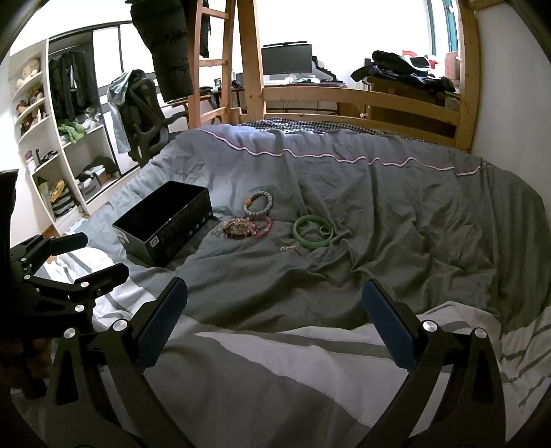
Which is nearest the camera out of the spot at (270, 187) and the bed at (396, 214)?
the bed at (396, 214)
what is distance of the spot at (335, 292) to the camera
roughly 274 mm
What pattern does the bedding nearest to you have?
wide grey and white stripes
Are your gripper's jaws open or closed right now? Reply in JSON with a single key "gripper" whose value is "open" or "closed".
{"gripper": "open"}
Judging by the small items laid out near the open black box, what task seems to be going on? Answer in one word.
Sorting
